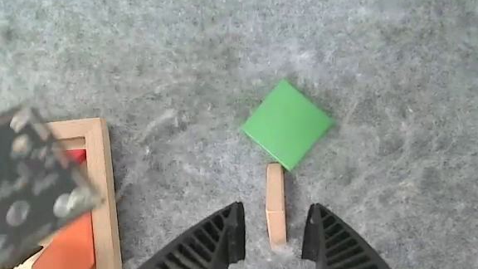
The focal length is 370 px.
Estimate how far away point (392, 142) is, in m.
0.204
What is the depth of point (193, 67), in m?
0.212
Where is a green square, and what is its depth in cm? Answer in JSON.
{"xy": [286, 124], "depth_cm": 19.9}
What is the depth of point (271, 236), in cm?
19.6
